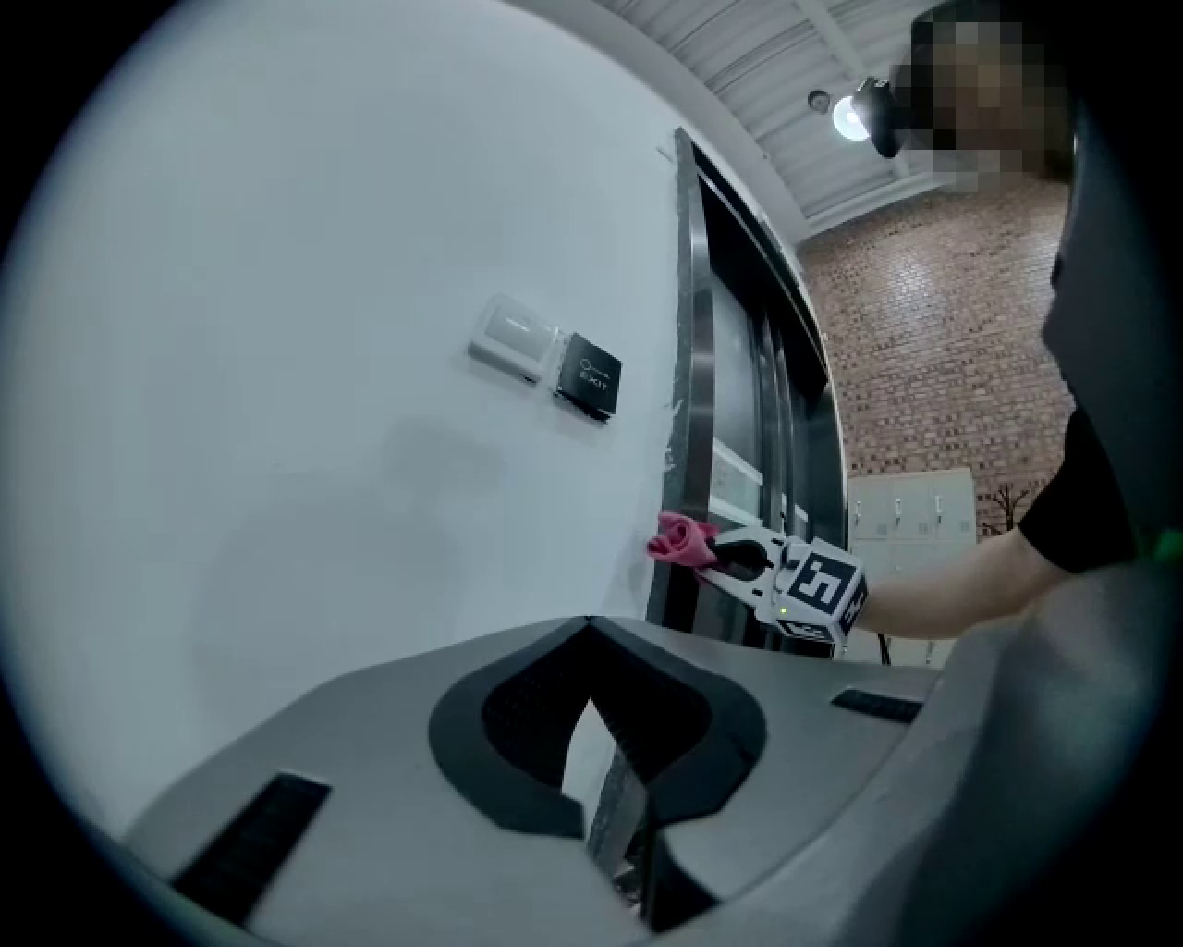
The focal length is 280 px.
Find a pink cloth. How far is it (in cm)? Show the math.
Position in the image: (679, 544)
Edge pixels: (679, 563), (688, 517)
Size in the image = √((688 - 679)² + (563 - 517)²) = 47 px
Real size ≈ 5.4 cm
Distance from the camera = focal length × real size / size in the image = 280 × 5.4 / 47 = 32.2 cm
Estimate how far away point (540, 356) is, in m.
0.299
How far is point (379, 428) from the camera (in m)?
0.206
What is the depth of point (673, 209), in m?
0.611
